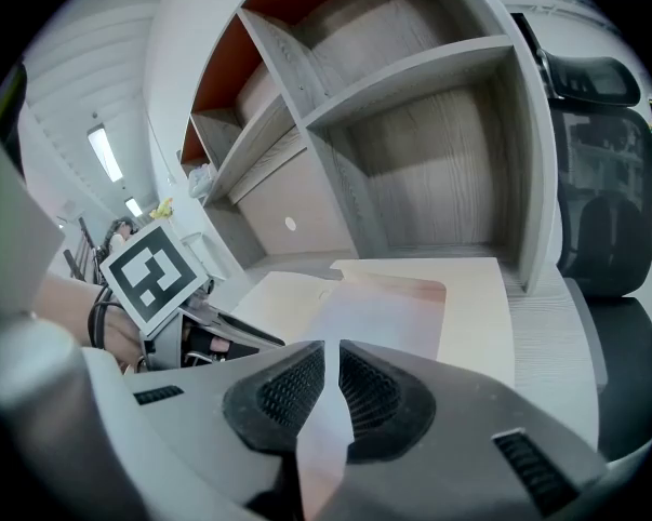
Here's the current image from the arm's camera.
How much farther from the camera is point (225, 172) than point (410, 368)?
Point (225, 172) is farther from the camera than point (410, 368) by 298 mm.

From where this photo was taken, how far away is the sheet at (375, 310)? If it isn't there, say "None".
The camera sees the sheet at (375, 310) at a depth of 231 mm.

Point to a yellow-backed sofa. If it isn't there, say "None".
None

